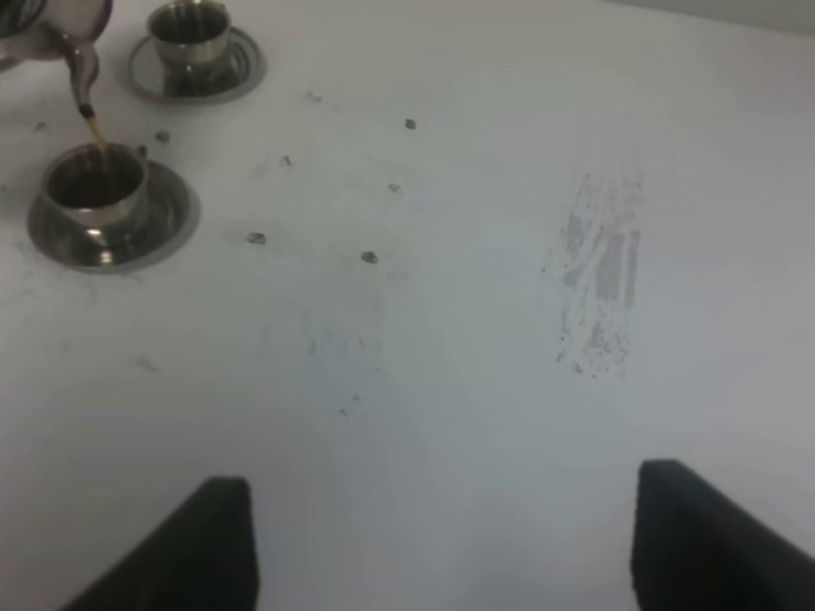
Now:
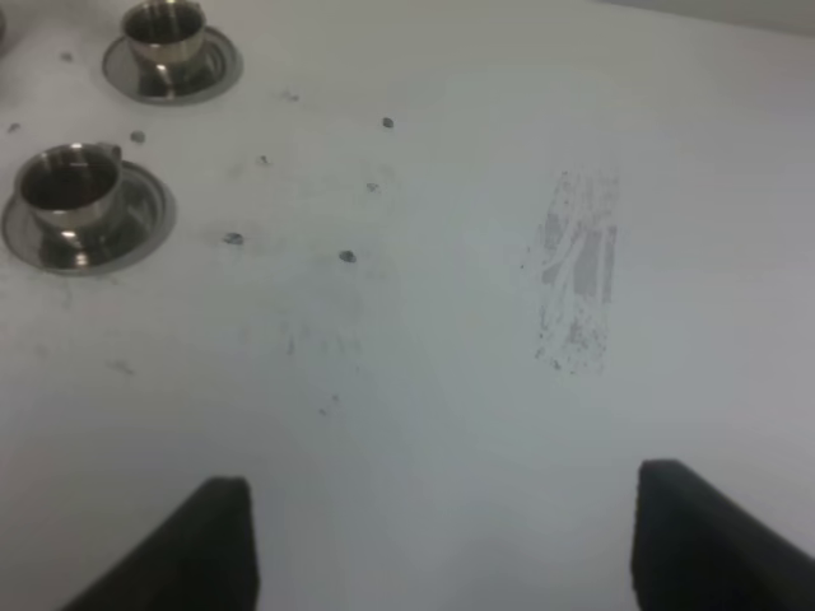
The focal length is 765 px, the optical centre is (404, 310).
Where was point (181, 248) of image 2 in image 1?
[204, 247]
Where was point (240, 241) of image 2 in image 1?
[262, 240]
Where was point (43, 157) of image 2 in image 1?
[71, 155]
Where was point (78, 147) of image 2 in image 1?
[104, 146]
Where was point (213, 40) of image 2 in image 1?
[237, 40]
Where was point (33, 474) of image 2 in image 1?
[57, 468]
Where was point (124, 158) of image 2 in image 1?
[149, 158]
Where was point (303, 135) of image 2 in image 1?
[326, 136]
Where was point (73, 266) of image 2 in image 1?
[98, 264]
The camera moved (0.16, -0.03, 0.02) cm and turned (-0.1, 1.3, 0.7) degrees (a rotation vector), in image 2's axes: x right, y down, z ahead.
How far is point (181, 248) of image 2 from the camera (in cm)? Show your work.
Match in image 1: (204, 247)
Lens distortion: small
Corrected for the turn = (204, 247) rotated by (0.1, -1.3, -0.7) degrees = (185, 248)
Parallax in x = 185 - 181 = 4 px, too small to triangulate
Depth ~ 41.3 cm
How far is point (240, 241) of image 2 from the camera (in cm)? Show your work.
Match in image 1: (262, 240)
Lens distortion: small
Corrected for the turn = (262, 240) rotated by (0.1, -1.3, -0.7) degrees = (243, 240)
Parallax in x = 243 - 240 = 3 px, too small to triangulate
Depth ~ 41.8 cm
